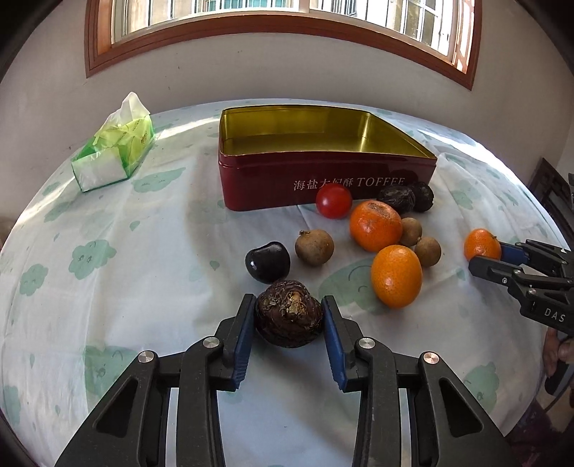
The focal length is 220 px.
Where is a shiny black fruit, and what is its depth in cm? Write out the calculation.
Location: (267, 260)
Edge pixels: (248, 271), (289, 256)
Apparent size = sqrt((289 - 248)^2 + (271 - 256)^2) = 44 px
Physical size: about 2.7 cm
Distance from the camera = focal length * physical size / apparent size = 220 * 2.7 / 44 = 13.5 cm
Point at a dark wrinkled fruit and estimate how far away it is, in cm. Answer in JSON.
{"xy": [289, 316], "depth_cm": 10.1}
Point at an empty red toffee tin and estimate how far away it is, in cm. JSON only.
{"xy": [323, 179], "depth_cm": 18.1}
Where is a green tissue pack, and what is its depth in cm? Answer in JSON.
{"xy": [115, 151], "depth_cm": 19.3}
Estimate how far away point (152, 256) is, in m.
0.15
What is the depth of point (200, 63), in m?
0.47
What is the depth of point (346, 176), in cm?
18.4
